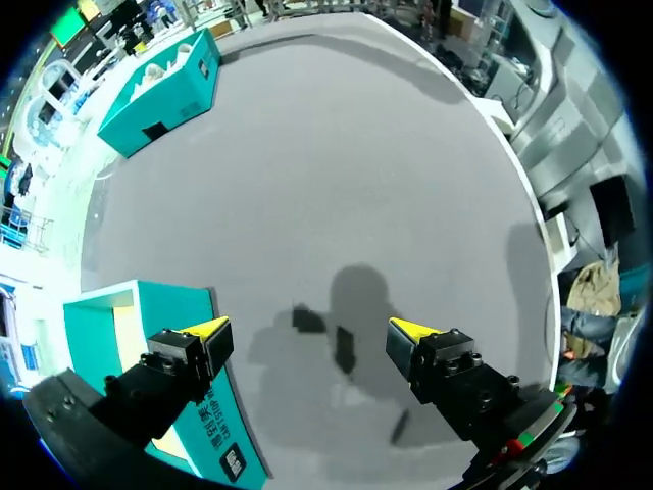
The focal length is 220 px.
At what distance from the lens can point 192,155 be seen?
1.151 feet

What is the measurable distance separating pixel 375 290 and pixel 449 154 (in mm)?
271

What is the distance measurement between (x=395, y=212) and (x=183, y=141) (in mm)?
449

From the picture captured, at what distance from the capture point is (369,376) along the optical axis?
24.2 cm

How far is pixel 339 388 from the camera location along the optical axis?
24.1 cm

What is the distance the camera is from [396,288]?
0.267m

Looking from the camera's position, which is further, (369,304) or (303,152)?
(303,152)

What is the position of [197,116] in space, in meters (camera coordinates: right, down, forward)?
(-0.282, -0.295, 0.382)

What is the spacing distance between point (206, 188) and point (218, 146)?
91 millimetres

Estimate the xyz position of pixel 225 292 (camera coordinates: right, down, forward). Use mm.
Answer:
(-132, 70, 283)

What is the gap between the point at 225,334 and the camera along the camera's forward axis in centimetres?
10.0

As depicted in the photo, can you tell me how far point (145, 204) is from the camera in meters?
0.337

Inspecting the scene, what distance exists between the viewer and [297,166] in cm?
32.0

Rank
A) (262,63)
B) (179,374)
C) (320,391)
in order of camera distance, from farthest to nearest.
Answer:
(262,63) > (320,391) > (179,374)

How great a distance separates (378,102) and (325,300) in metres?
0.371

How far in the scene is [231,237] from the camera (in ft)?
0.990

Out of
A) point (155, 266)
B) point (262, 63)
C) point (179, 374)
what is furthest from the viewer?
point (262, 63)

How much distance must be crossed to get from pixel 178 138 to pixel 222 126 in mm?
125

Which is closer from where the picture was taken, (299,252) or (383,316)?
(383,316)

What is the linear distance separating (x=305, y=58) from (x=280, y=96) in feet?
0.601

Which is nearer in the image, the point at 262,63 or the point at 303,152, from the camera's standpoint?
the point at 303,152

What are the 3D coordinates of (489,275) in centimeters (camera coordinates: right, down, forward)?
(26.6, 5.0, 25.6)

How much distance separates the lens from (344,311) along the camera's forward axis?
0.873ft
